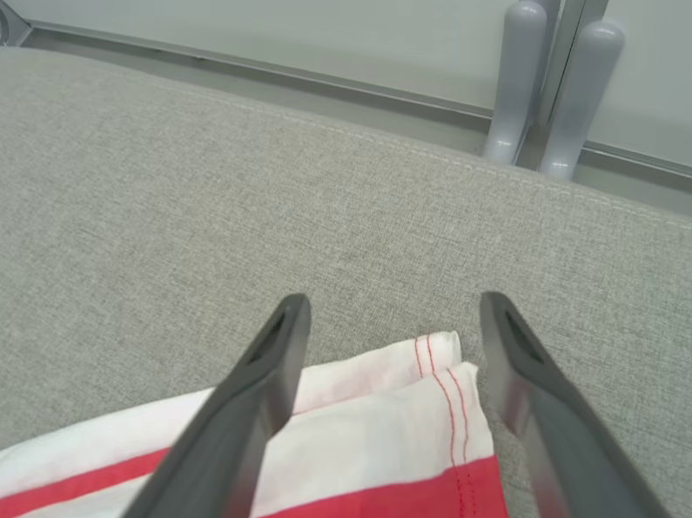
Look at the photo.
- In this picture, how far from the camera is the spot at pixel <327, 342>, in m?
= 0.191
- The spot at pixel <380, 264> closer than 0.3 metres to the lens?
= yes
